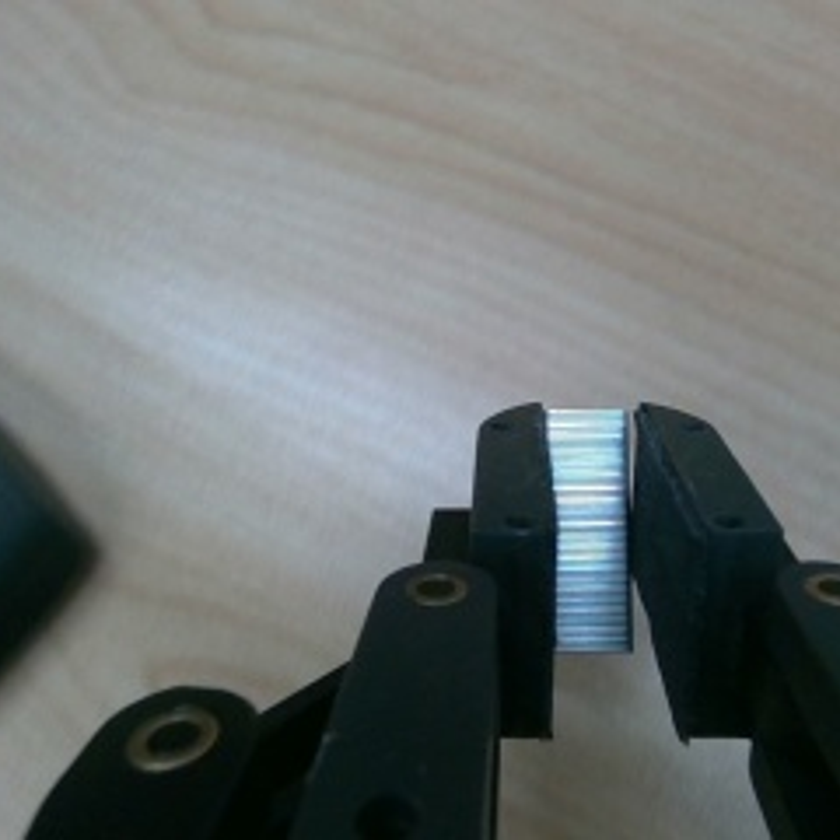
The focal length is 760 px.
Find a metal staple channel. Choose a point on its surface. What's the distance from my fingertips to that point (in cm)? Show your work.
Where the fingertips would meet: at (583, 463), depth ≈ 11.2 cm
Metal staple channel: at (582, 432), depth ≈ 10.5 cm
Forward = object depth - fingertip depth = 10.5 - 11.2 = -0.7 cm
Right of the fingertips ≈ -0.1 cm
Down from the fingertips ≈ -0.5 cm
Total distance = √(forward² + right² + down²) = √((-0.7)² + (-0.1)² + (-0.5)²) = 0.9 cm
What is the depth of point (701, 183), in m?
0.16
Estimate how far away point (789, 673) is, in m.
0.07
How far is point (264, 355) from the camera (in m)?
0.15
